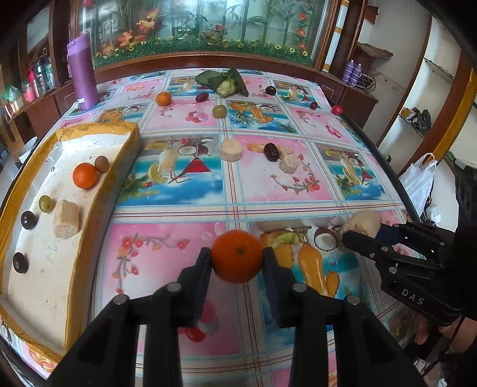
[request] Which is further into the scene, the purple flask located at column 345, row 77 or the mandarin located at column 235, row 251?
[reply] purple flask
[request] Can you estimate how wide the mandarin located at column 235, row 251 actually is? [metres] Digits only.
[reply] 0.032
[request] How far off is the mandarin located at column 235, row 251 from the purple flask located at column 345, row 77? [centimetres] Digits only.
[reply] 157.4
